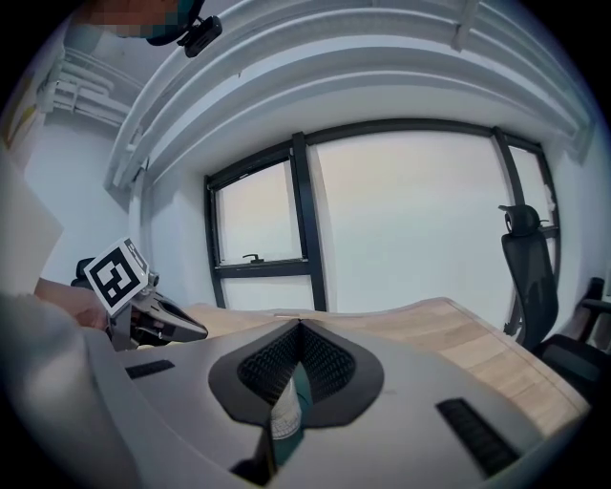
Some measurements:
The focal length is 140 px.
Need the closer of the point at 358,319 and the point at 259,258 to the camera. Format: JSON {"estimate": "point at 358,319"}
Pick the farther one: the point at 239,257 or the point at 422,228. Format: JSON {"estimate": "point at 239,257"}
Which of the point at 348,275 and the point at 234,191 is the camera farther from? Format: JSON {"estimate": "point at 234,191"}
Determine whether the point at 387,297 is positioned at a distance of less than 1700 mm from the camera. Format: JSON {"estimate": true}
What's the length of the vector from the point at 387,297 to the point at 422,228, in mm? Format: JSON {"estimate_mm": 463}
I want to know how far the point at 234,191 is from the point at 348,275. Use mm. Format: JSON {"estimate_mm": 1038}
